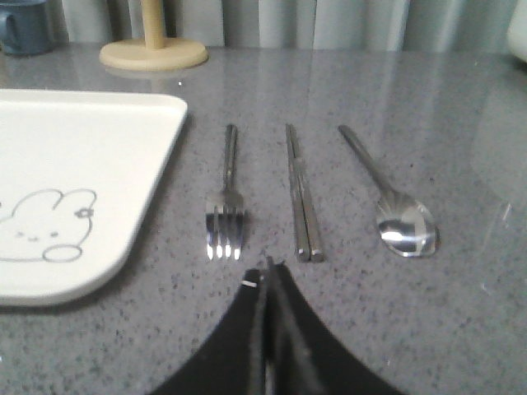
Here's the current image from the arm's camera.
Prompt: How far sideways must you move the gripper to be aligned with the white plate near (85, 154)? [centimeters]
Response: 14.4cm to the left.

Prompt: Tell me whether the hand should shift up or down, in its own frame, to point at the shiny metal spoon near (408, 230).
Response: Down.

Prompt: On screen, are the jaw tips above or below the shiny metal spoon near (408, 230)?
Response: Below.

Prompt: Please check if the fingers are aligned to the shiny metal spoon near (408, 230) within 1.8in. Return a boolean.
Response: False

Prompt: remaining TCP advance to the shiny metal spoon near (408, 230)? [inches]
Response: 4.9in.

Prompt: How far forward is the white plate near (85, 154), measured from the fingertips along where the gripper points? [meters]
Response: 0.214m.

